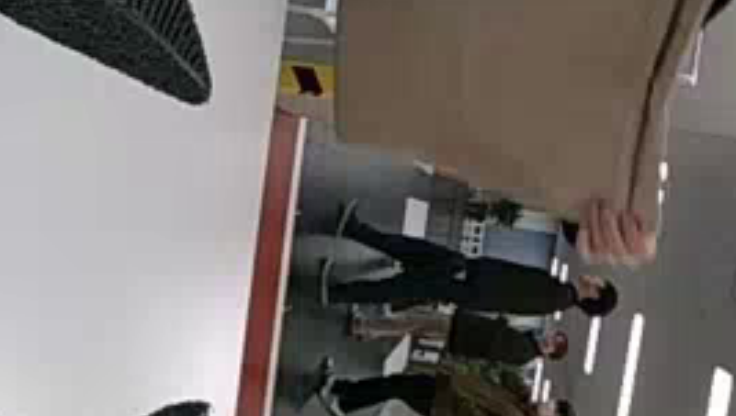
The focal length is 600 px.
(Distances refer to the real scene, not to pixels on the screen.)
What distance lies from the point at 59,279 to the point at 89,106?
105 millimetres

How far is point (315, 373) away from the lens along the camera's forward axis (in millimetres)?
4030

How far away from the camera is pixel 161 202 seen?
0.467 metres

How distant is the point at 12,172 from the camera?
33.4cm

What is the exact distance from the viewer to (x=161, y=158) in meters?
0.461

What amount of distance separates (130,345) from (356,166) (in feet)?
13.167

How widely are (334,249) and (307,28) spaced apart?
2161mm

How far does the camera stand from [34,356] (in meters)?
0.361

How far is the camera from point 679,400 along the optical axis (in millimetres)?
4444

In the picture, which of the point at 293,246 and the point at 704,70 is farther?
the point at 293,246

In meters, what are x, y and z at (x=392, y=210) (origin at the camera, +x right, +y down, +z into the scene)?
(0.268, 0.034, 6.048)

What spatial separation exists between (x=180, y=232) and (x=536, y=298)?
132.05 inches

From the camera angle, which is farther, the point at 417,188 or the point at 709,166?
the point at 417,188

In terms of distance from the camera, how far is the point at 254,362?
9.658ft

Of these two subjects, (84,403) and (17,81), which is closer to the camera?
(17,81)

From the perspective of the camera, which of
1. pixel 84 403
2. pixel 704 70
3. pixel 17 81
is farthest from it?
pixel 704 70

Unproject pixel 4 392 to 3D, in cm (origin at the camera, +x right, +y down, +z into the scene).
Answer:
(-19.6, 10.1, 34.4)

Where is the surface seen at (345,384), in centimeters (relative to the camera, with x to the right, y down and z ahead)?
(-16.7, 142.4, 478.6)

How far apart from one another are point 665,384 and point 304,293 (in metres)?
3.409

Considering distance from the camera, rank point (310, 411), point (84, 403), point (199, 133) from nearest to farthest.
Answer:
point (84, 403)
point (199, 133)
point (310, 411)

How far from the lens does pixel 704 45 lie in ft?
6.200

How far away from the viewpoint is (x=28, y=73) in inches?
13.29

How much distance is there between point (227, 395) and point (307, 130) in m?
2.751
